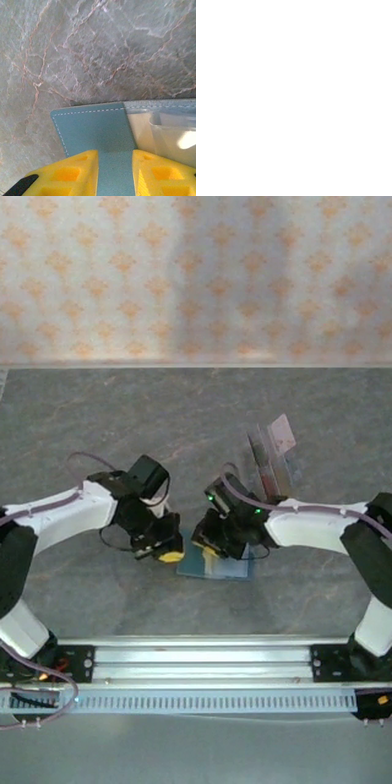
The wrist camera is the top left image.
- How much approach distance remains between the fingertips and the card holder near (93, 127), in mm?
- About 11 mm.
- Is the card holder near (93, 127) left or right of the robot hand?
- Left.
